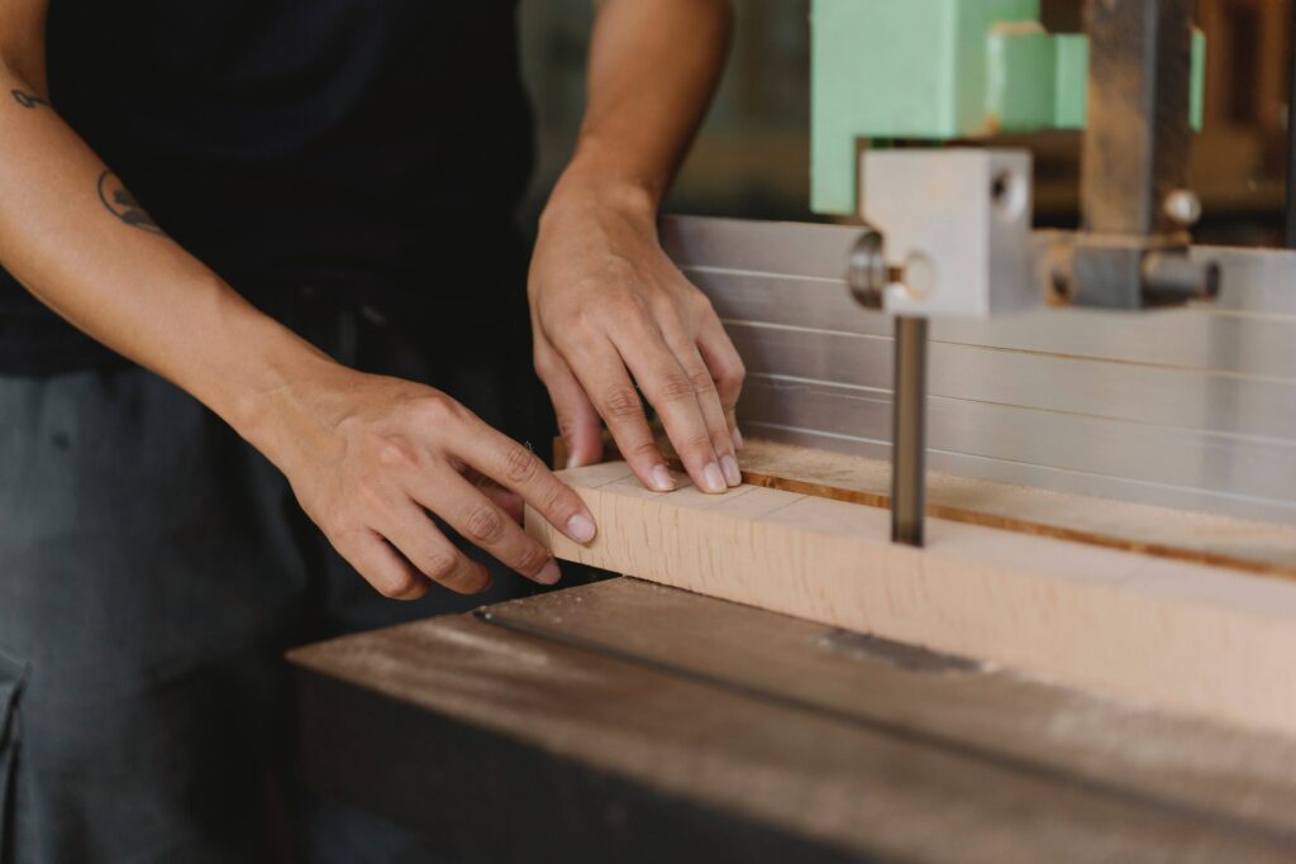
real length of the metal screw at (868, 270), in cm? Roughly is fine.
approx. 4 cm
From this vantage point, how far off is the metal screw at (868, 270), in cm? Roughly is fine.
approx. 109 cm
